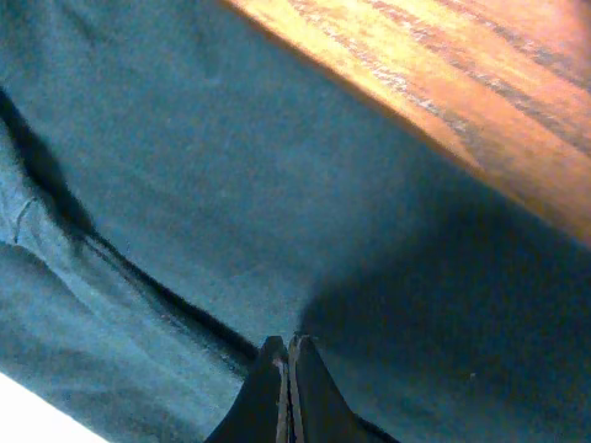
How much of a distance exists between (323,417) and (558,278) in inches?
3.07

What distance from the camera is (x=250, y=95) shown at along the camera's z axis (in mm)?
121

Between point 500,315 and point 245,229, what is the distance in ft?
0.247

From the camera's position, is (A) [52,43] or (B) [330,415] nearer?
(B) [330,415]

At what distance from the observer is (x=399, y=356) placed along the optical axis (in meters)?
0.113

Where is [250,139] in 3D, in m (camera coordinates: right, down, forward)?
(-0.014, -0.025, 0.122)

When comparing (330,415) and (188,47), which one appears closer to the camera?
(330,415)

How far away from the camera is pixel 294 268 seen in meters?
0.120

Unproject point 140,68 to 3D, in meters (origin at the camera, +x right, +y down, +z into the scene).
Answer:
(-0.050, -0.050, 0.128)

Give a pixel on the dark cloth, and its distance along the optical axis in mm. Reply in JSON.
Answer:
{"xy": [202, 160], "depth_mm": 126}

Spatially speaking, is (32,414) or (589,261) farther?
(32,414)

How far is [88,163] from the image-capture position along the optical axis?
13.6 cm

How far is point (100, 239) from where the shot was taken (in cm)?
13.5

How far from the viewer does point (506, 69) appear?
10.5cm

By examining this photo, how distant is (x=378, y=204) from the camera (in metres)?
0.114

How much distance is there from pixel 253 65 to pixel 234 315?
7.7cm

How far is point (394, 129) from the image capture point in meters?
0.112

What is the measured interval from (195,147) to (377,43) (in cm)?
6.3
